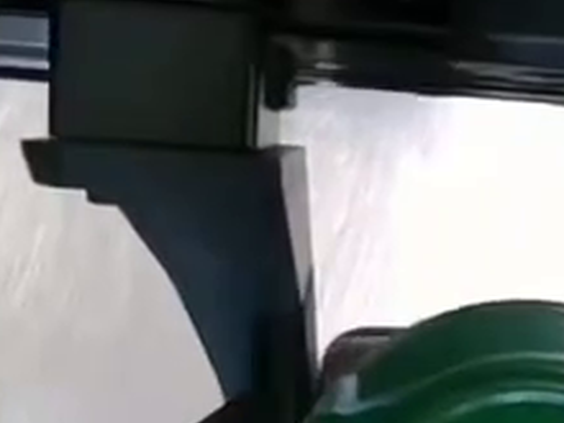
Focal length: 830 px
From the camera's point of view, which is nearer: the spot at (349, 270) or the spot at (290, 206)?
Answer:
the spot at (290, 206)
I'd like the distance from the camera to the spot at (239, 416). A rough figure will do.
Answer:
roughly 10 centimeters
How far do you reckon the spot at (201, 132) is from the spot at (442, 155)? A rough figure will do.
Answer:
roughly 33 centimeters
Looking at this photo, what's the depth of the spot at (442, 155)? A rough figure will do.
Answer:
roughly 41 centimeters
